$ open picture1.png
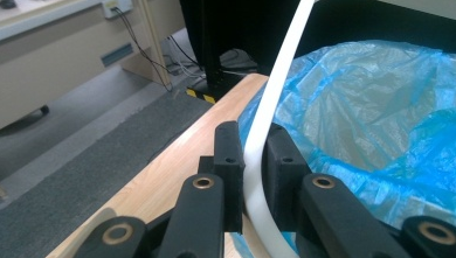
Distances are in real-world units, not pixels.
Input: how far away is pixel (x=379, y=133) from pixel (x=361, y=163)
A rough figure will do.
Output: A string stretched from pixel (x=361, y=163) to pixel (x=379, y=133) would measure 3cm.
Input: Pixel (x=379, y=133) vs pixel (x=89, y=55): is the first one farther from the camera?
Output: No.
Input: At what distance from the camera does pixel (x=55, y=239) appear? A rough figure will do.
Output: Relative to the camera, pixel (x=55, y=239) sits at a depth of 107cm.
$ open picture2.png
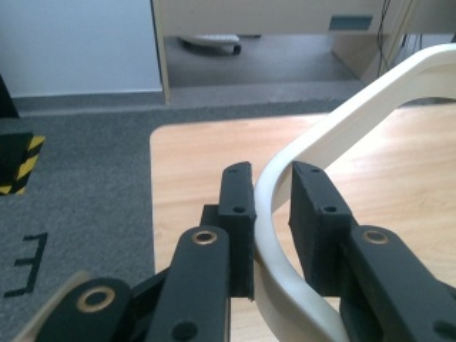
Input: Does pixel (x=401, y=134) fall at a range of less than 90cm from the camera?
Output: Yes.
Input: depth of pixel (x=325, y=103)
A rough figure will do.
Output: Pixel (x=325, y=103) sits 158cm from the camera.
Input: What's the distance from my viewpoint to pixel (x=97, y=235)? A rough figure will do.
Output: In camera coordinates, pixel (x=97, y=235) has a depth of 97cm.
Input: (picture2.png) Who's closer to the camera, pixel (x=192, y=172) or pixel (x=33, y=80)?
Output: Comparing pixel (x=192, y=172) and pixel (x=33, y=80), the smaller distance from the camera belongs to pixel (x=192, y=172).
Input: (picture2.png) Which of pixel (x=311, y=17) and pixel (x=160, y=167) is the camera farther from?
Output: When pixel (x=311, y=17) and pixel (x=160, y=167) are compared by camera distance, the farther is pixel (x=311, y=17).
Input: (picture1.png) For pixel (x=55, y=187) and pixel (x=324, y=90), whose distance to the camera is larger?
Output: For pixel (x=55, y=187) versus pixel (x=324, y=90), the deeper object is pixel (x=55, y=187).
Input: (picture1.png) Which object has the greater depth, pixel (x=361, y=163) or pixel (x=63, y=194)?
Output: Given pixel (x=361, y=163) and pixel (x=63, y=194), the farther one from the lens is pixel (x=63, y=194).
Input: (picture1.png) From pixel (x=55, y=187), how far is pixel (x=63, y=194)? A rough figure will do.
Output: Pixel (x=55, y=187) and pixel (x=63, y=194) are 8cm apart.
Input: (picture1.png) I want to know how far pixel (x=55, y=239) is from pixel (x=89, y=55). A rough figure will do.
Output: distance from pixel (x=55, y=239) to pixel (x=89, y=55) is roughly 91cm
